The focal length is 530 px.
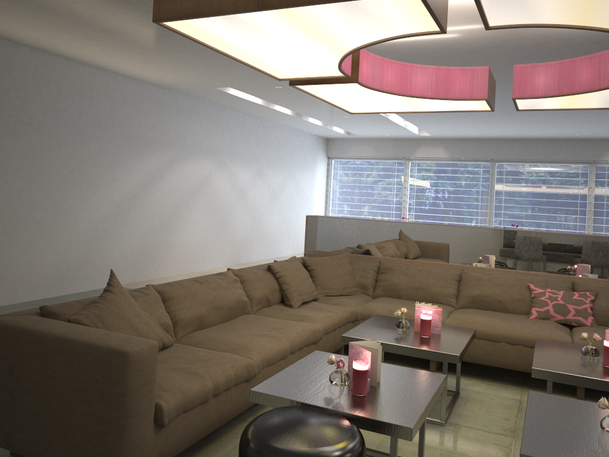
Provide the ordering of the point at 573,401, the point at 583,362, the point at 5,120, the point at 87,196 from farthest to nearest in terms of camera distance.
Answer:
1. the point at 87,196
2. the point at 5,120
3. the point at 583,362
4. the point at 573,401

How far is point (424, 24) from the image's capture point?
2070mm

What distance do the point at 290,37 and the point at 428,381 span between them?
164 cm

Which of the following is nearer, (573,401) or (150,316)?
(573,401)

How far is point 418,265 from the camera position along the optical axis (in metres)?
4.66

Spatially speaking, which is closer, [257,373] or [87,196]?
[257,373]

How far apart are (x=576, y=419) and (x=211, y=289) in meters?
1.99

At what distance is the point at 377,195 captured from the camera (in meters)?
11.7

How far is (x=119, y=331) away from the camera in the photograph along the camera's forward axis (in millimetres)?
2372

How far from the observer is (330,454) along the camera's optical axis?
5.50ft

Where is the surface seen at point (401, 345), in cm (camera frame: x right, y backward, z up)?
(53, -296, -63)

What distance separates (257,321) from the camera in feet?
11.1

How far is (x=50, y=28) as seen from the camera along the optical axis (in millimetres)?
4391

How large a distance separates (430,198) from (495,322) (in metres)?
7.66

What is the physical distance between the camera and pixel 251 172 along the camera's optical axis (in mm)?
9045

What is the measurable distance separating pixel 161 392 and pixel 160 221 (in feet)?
16.8

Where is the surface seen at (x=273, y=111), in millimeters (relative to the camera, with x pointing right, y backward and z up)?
(-491, -8313, 1854)

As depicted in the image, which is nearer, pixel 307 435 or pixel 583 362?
pixel 307 435

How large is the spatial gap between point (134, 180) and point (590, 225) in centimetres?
811

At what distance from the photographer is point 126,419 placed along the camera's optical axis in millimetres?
1931

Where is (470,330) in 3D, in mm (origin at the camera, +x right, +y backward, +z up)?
(1034, -3394, -631)

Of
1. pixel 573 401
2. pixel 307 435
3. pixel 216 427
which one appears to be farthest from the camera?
pixel 216 427

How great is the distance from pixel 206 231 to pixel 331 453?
655 centimetres
